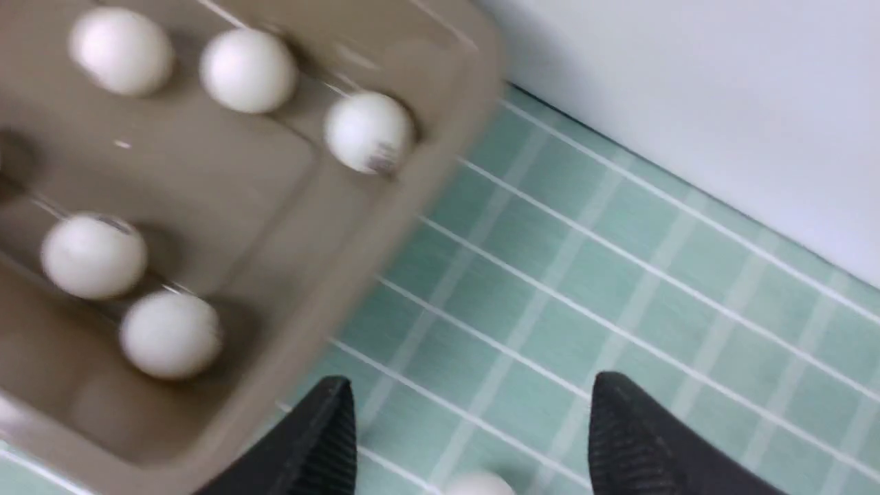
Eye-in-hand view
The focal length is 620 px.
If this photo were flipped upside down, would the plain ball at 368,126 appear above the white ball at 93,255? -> no
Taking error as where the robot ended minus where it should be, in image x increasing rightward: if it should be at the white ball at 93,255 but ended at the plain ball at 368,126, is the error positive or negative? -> positive
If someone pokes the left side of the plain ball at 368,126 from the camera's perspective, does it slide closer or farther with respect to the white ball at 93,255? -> farther
